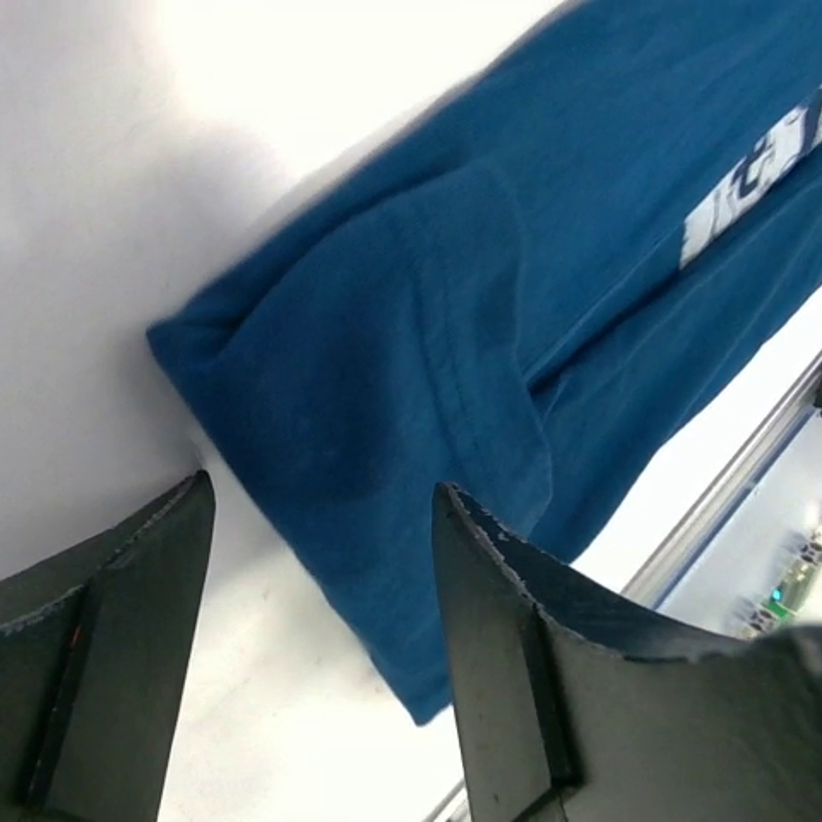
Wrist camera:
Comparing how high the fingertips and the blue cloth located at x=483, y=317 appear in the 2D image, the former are lower.
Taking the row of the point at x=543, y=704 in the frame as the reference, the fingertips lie above it.
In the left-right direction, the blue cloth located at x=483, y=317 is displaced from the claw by 3.9 centimetres to the right.
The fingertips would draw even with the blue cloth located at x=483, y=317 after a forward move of 4.3 centimetres.
